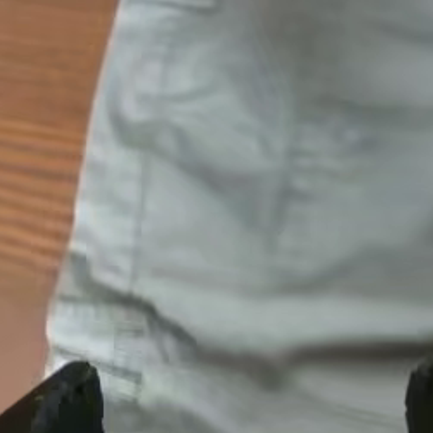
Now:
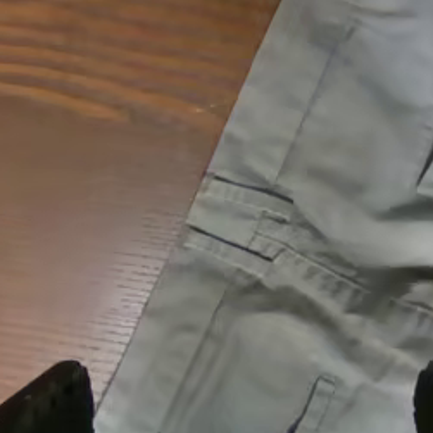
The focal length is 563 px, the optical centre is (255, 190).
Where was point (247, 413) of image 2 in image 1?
out of view
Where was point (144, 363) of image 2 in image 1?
out of view
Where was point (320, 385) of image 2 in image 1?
out of view
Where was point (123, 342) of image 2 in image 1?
out of view
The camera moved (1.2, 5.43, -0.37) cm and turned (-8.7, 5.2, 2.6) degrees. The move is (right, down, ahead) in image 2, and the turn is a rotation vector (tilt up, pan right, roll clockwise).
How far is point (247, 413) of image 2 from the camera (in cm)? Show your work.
Match in image 1: out of view, so can't triangulate
Depth by eye ≈ 31.8 cm
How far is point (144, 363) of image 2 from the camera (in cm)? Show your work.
Match in image 1: out of view, so can't triangulate
Depth by eye ≈ 31.2 cm
